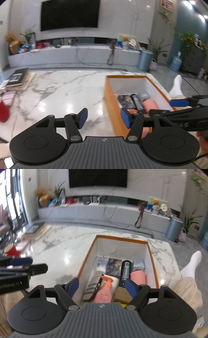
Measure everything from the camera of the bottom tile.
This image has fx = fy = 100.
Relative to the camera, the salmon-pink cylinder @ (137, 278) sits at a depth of 30.6 cm.
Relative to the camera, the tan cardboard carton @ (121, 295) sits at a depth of 25.7 cm.
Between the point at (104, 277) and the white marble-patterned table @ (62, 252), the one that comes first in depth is the point at (104, 277).
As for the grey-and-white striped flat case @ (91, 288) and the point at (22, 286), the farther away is the grey-and-white striped flat case @ (91, 288).
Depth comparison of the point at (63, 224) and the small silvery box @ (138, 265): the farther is the point at (63, 224).
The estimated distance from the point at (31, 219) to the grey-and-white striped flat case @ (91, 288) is 290.8 cm.
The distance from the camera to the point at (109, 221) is 179.2 cm.
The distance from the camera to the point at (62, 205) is 186.3 cm.
